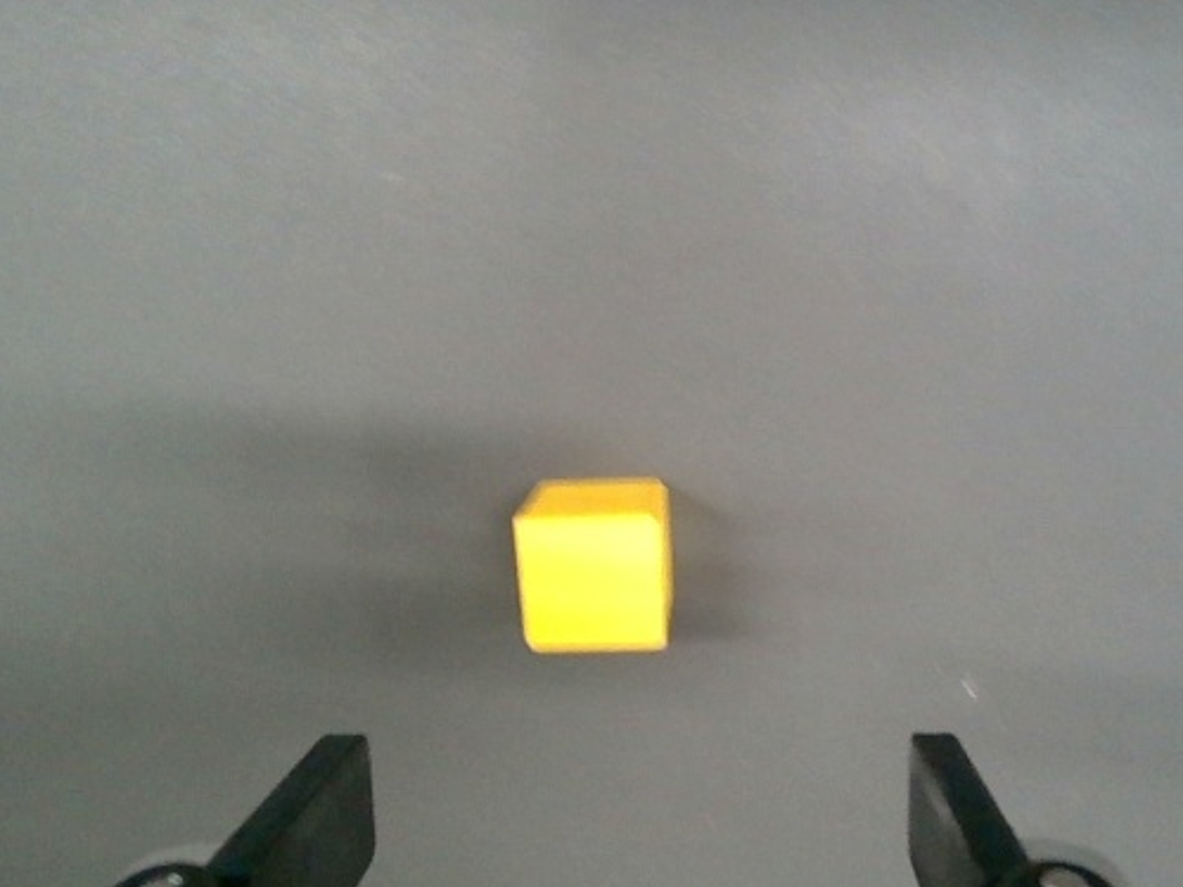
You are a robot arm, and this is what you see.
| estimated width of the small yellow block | 5 cm |
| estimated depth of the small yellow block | 32 cm |
